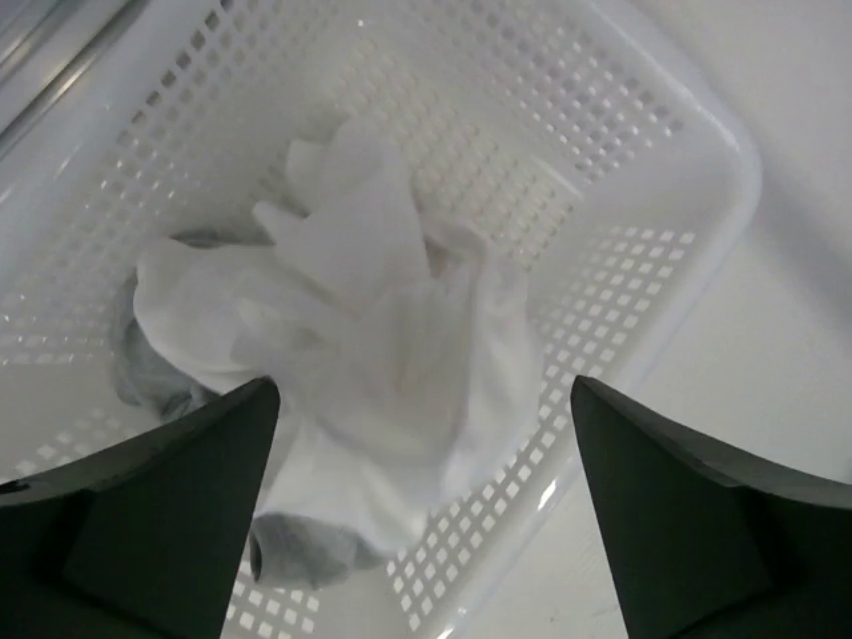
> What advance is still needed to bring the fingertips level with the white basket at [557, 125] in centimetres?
About 20.4 centimetres.
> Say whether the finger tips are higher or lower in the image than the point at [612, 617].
Higher.
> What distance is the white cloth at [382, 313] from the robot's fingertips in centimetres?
About 10.1 centimetres.
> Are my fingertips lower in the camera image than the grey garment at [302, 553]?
No.
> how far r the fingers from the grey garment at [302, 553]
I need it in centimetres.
About 17.4 centimetres.
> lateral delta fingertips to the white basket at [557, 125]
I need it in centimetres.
7.7 centimetres to the right.
